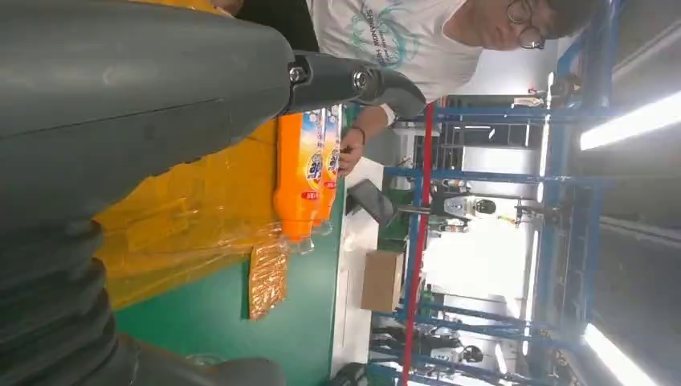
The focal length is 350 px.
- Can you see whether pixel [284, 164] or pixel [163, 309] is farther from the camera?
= pixel [284, 164]
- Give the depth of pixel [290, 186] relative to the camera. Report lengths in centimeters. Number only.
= 51.3
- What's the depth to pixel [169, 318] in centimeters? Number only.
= 37.2
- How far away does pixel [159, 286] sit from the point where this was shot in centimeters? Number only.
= 35.4
